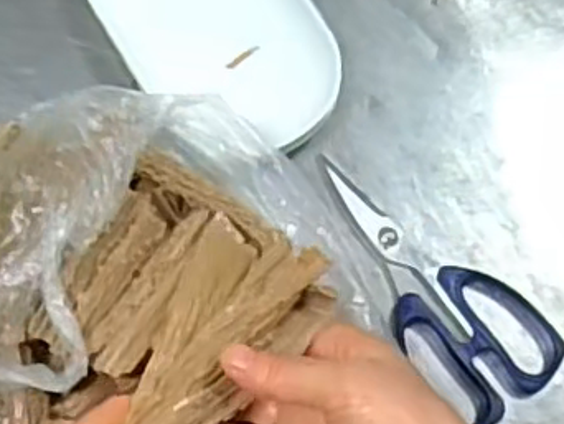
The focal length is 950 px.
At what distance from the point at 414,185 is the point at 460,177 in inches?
1.05

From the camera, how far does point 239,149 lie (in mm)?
472

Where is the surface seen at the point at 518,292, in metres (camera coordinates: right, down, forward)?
(0.128, 0.044, 0.514)

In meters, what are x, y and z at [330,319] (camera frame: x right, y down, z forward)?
(0.021, 0.046, 0.407)

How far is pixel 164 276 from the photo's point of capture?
0.439 metres

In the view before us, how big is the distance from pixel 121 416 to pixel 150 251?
0.099 m

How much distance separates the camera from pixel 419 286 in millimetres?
507

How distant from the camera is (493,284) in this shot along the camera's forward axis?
0.517 metres

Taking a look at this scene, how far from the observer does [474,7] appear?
562mm

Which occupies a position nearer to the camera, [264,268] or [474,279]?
[264,268]

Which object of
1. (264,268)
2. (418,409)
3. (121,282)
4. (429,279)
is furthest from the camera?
(429,279)

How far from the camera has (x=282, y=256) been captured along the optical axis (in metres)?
0.403

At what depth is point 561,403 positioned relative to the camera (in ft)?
1.630

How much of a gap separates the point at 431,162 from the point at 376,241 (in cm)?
5.8

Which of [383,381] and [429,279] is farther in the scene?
[429,279]

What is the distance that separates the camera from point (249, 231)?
0.451m

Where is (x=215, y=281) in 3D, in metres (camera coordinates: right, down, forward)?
(-0.030, 0.031, 0.423)

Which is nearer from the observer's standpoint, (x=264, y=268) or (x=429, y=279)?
(x=264, y=268)

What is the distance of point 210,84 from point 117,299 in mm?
147

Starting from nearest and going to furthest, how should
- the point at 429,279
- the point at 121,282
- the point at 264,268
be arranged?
the point at 264,268 < the point at 121,282 < the point at 429,279

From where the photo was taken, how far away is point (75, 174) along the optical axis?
0.434 m

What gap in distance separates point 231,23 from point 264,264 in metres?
0.186

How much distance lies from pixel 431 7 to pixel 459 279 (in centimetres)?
16.4
